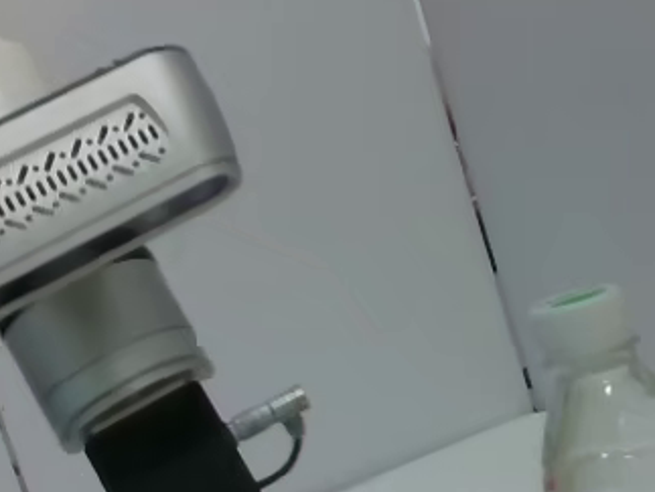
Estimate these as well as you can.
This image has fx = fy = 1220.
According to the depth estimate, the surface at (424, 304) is 97.5 centimeters from the camera.
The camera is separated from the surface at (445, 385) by 98.0 centimeters.
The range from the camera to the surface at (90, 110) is 36.8 centimeters.
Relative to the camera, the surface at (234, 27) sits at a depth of 92.5 centimeters.
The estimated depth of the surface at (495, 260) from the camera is 99.4 centimeters.
